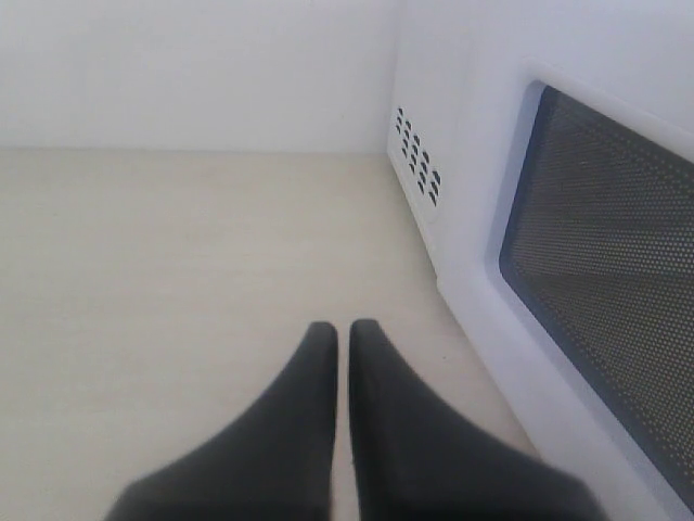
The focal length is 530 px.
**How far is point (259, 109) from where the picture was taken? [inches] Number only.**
24

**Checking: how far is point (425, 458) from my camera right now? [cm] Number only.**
6

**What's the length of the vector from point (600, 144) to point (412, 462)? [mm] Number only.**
214

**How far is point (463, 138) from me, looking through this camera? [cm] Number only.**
36

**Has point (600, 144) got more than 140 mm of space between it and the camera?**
Yes

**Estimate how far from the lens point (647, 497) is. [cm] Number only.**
21

